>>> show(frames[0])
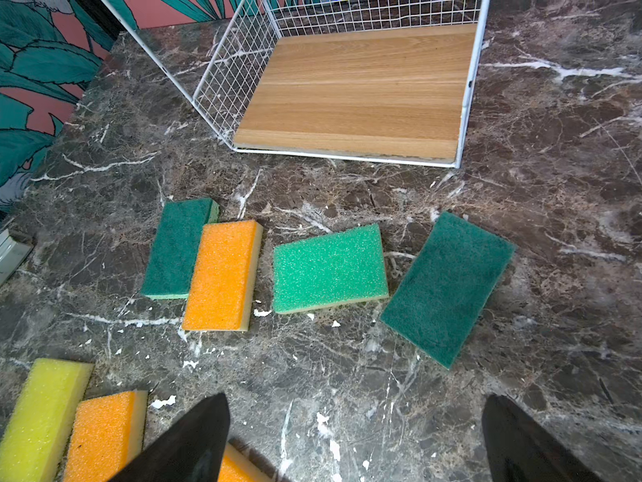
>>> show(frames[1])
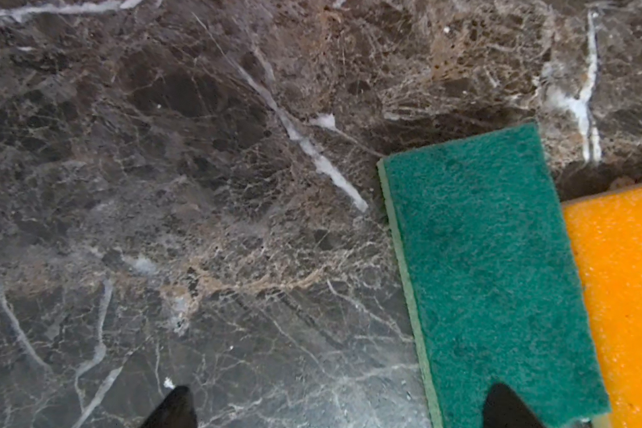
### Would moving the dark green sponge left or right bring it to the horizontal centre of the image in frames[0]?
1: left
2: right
1

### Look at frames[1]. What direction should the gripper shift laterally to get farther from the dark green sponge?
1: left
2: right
1

